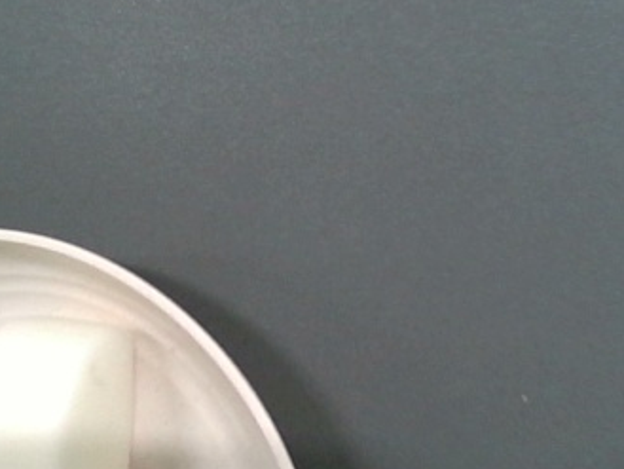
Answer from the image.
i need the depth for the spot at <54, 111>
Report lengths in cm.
The spot at <54, 111> is at a depth of 22.5 centimetres.
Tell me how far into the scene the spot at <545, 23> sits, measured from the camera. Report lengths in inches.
The spot at <545, 23> has a depth from the camera of 7.7 inches.
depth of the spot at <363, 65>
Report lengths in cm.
The spot at <363, 65> is at a depth of 20.5 centimetres.
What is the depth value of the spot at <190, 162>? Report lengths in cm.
The spot at <190, 162> appears at a camera distance of 21.6 centimetres.
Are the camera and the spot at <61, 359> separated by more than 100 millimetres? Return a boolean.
true
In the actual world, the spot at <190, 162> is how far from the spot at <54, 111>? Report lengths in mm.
A straight line from the spot at <190, 162> to the spot at <54, 111> would be 48 millimetres long.
